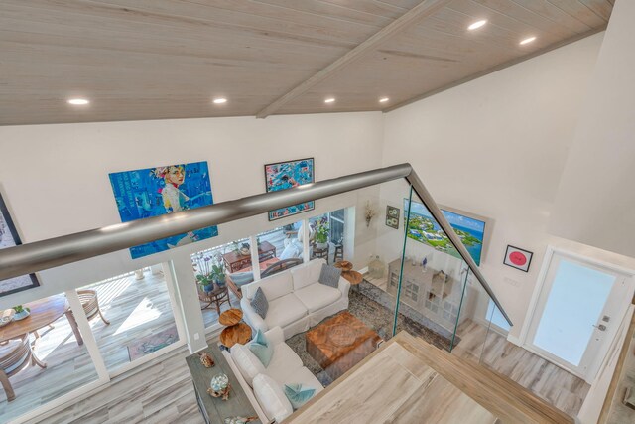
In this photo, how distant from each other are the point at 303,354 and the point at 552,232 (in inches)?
149

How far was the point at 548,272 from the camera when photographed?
4262 millimetres

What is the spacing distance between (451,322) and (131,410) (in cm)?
420

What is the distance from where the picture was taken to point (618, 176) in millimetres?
2564

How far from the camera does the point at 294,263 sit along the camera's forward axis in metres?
5.95

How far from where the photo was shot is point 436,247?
2.42 m

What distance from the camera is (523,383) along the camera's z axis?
4215mm

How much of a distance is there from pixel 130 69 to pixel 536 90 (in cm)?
485

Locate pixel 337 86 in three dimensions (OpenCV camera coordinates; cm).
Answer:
(25, -155, 354)

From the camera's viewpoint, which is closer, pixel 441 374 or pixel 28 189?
pixel 441 374

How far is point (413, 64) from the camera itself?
3.33 metres

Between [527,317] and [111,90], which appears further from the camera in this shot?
[527,317]

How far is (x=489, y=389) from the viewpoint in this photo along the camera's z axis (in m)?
1.37

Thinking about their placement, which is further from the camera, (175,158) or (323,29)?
(175,158)

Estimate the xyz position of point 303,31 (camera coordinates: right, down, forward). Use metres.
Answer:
(-0.11, -1.32, 2.09)

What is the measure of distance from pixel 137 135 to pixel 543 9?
4487mm

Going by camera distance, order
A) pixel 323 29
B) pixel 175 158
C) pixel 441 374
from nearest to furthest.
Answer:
pixel 441 374 → pixel 323 29 → pixel 175 158

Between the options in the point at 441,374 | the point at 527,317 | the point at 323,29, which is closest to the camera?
the point at 441,374

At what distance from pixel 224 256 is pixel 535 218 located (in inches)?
203

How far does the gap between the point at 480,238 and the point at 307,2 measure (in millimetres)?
4478

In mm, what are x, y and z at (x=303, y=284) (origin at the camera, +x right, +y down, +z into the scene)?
(-277, 1395, 5492)

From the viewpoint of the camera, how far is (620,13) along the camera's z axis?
2.39m

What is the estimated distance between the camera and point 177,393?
3998mm
